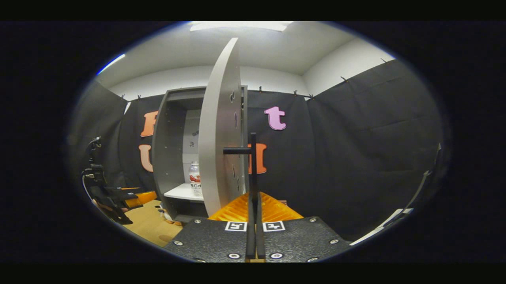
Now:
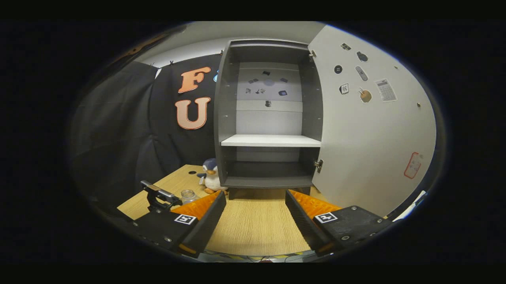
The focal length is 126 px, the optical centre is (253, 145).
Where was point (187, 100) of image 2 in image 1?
[148, 145]
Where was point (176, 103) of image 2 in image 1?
[139, 146]
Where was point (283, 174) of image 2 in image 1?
hidden
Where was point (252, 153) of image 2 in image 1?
hidden
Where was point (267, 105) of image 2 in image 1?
hidden
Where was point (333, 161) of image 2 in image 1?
hidden
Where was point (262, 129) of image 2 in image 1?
hidden
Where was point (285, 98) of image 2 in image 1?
hidden
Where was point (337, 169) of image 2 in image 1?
hidden
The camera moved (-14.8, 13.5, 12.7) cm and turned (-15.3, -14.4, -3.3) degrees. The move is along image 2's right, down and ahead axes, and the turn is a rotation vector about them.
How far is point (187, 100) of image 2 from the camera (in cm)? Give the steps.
Match in image 1: (148, 145)
Lens distortion: too large to triangulate
Depth by eye ~ 96.8 cm
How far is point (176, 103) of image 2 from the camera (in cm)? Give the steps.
Match in image 1: (139, 146)
Lens distortion: too large to triangulate
Depth by eye ~ 97.8 cm
